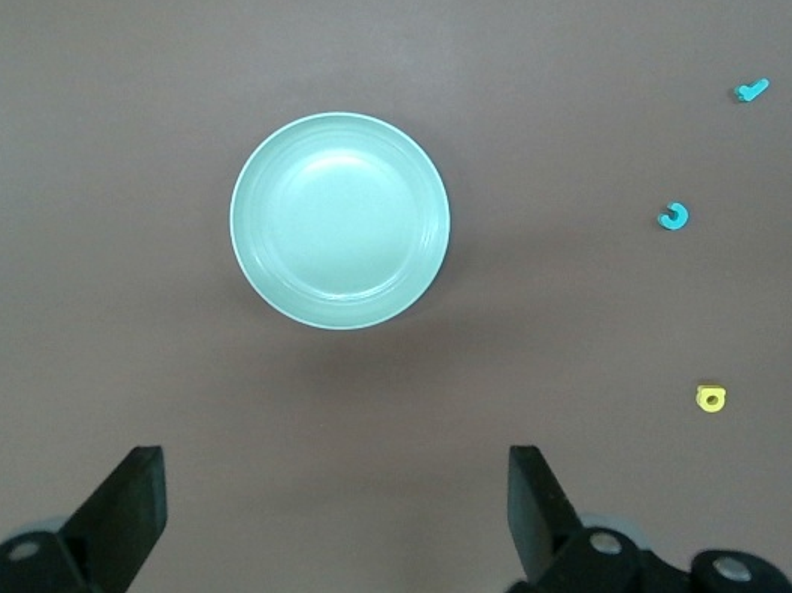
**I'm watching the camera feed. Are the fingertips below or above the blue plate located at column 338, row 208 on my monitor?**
Below.

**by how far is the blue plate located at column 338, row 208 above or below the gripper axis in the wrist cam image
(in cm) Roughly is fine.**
Up 6 cm.

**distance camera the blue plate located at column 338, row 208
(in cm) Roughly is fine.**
54 cm.

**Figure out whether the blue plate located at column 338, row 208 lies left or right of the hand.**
Left.

